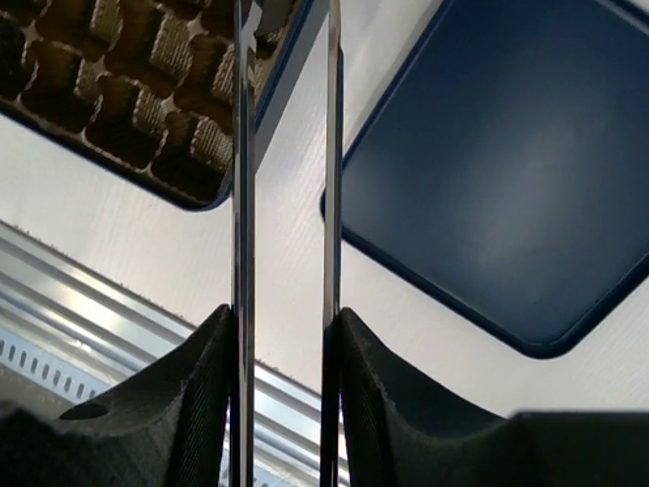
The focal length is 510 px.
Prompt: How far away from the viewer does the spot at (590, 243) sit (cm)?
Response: about 31.1 cm

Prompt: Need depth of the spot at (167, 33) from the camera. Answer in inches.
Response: about 11.6 in

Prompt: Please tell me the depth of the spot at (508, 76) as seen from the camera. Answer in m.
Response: about 0.286 m

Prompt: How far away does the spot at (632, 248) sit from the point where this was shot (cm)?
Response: about 30.8 cm

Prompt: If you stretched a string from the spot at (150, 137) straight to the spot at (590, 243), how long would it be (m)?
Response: about 0.273 m

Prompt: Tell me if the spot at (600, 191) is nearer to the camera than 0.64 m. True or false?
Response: true

